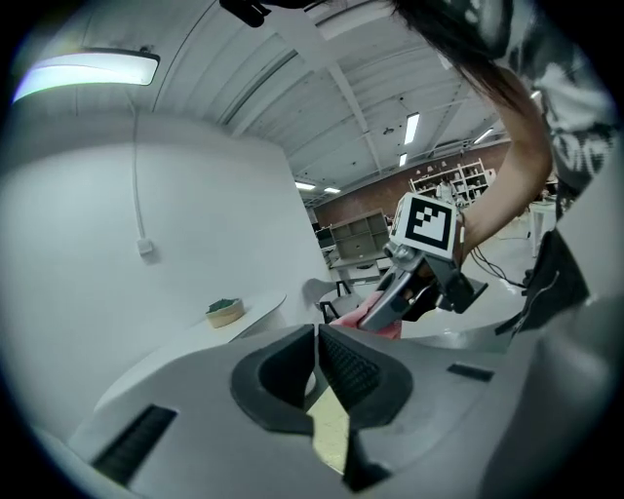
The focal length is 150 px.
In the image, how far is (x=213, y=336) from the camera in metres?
0.564

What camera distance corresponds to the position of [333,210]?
5624mm

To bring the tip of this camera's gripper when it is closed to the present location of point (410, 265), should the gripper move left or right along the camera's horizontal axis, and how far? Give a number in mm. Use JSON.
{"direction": "right", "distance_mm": 110}

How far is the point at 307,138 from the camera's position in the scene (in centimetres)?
227.0

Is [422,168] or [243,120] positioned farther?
[422,168]

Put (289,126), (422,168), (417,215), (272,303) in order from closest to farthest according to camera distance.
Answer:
(417,215), (272,303), (289,126), (422,168)

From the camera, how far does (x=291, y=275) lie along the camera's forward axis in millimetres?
1653

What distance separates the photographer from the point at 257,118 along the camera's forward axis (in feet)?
4.912

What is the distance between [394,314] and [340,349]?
126mm

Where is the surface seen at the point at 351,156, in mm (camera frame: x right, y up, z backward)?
(1017, 2454, -3426)

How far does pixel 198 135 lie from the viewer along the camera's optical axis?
1032 millimetres

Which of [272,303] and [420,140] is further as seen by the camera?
[420,140]

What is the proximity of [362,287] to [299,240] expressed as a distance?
142.9cm

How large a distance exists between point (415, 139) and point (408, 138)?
1.395 m

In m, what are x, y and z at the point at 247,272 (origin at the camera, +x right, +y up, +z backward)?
(-0.578, -0.202, -1.225)

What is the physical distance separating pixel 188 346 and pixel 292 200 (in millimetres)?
2014

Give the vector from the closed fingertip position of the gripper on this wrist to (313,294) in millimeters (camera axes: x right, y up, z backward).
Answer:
(0, -465, -1524)

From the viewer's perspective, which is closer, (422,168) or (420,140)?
(420,140)

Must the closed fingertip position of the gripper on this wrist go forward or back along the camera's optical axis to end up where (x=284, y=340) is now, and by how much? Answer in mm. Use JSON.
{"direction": "back", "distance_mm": 31}

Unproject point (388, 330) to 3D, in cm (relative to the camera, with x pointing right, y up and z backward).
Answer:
(10.8, -11.6, -18.0)

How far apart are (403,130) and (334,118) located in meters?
1.929

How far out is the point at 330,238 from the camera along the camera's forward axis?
4.456m

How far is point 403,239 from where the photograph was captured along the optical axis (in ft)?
0.487

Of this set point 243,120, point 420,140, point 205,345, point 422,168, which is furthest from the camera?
point 422,168

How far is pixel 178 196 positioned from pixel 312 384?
1718 millimetres

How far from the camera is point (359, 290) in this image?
2.530 meters

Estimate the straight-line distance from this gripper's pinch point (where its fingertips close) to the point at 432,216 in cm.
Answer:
15.9
